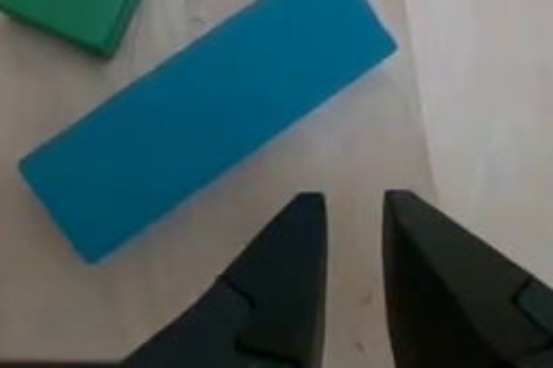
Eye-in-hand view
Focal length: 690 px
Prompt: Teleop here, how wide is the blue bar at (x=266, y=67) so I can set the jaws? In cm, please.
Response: 2.3 centimeters.

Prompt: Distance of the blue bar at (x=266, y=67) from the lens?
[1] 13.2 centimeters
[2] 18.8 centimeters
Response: 1

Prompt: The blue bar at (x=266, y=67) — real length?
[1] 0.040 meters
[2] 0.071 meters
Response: 2

